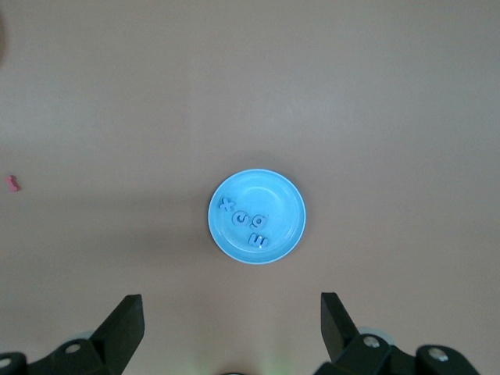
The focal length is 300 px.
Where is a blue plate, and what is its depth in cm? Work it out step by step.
Position in the image: (258, 207)
Endpoints: (208, 216), (305, 216)
Span in the image = 305 - 208 = 97 px
True span ≈ 19.8 cm
Depth = focal length × true span / span in the image = 300 × 19.8 / 97 = 61.2 cm
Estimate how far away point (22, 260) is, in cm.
65.0
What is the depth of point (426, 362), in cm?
9.2
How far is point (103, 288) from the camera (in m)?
0.66
